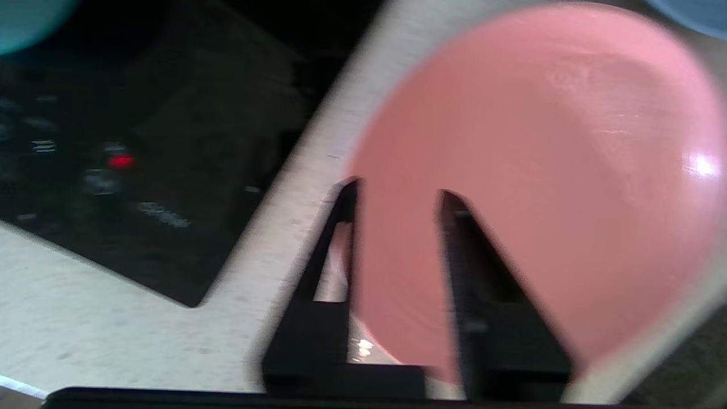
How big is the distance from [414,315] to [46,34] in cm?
22.3

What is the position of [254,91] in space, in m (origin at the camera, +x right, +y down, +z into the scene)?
(-0.053, -0.057, 0.178)

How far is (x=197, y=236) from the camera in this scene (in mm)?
193

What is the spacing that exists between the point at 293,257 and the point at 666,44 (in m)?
0.22

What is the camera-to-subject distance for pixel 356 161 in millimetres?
192

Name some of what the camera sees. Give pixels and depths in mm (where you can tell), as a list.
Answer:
- pink plate [540, 142]: 195 mm
- teal bowl [28, 20]

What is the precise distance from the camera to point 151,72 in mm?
169

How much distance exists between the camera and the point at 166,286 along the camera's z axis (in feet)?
0.65

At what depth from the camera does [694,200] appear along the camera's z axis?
8.17 inches

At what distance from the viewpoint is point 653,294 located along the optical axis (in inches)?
8.60

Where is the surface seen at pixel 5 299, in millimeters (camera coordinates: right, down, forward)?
(-196, 49, 199)

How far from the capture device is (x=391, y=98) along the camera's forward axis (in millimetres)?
185

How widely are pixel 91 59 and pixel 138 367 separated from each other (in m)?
0.17

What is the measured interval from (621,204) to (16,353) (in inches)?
14.10

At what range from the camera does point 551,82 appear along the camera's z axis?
18.5 cm
